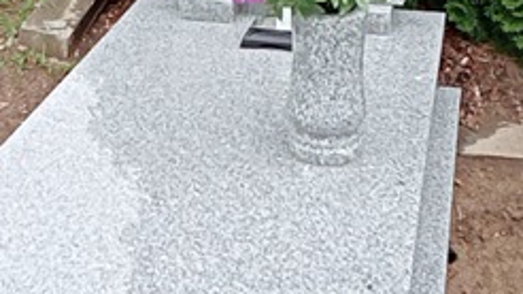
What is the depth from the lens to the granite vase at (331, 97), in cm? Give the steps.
Edge pixels: (329, 15), (329, 165)
Real size across the view ≈ 28.4 cm
Apparent size = 165 - 15 = 150 px
Focal length ≈ 1100 px
Distance = focal length · real size / apparent size = 1100 · 28.4 / 150 = 208.3 cm
